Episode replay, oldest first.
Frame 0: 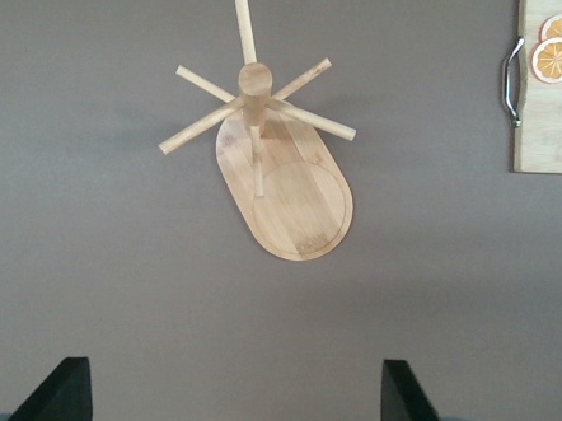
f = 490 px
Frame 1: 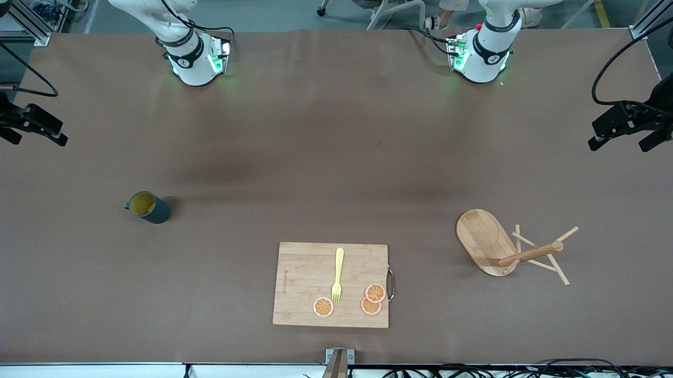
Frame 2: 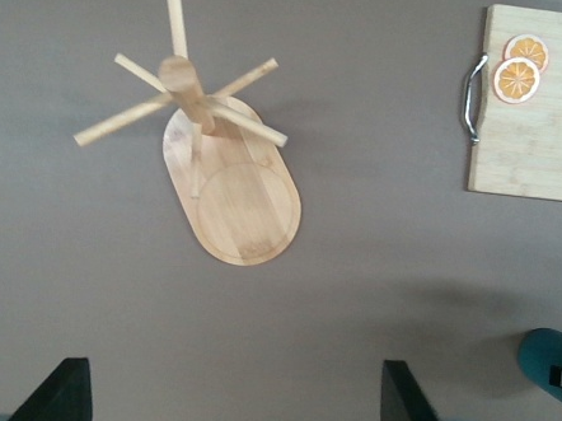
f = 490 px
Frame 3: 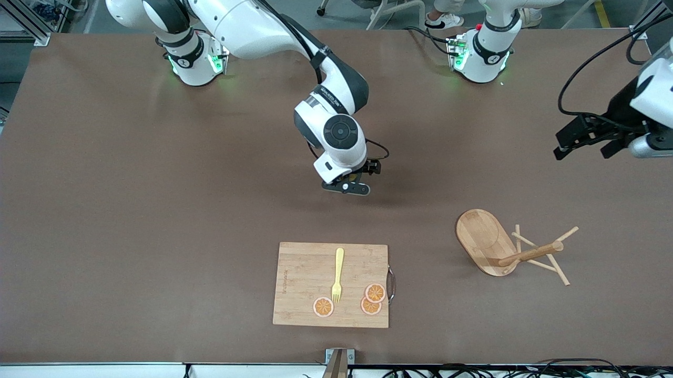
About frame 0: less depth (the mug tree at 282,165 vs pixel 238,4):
Pixel 238,4.
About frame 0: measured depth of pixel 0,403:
63 centimeters.
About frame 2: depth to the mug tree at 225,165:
61 centimeters.
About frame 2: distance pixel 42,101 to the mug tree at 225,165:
24 centimeters.
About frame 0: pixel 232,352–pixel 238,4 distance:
45 centimeters.
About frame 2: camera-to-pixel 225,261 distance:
62 centimeters.
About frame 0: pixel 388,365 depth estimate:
15 centimeters.
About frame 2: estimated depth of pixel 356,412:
65 centimeters.
